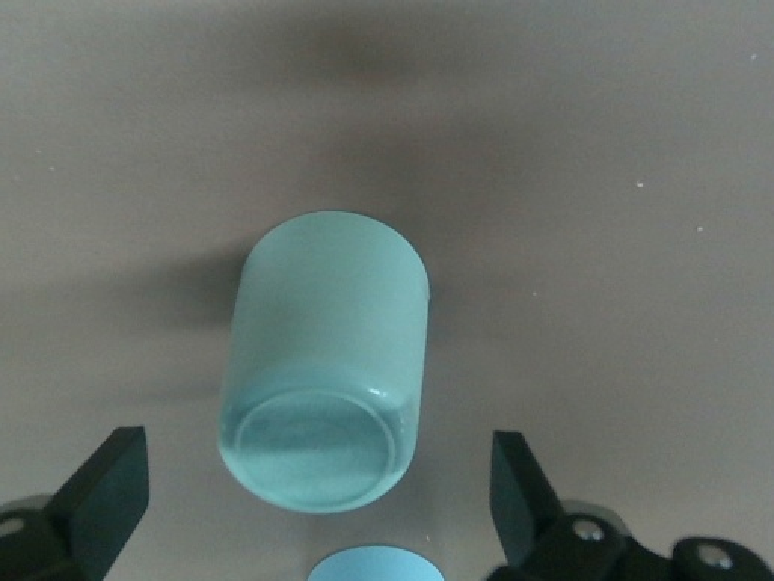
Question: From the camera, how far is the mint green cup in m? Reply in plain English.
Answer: Around 0.153 m.

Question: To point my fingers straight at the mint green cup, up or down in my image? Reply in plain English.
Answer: Up, toward the mint green cup.

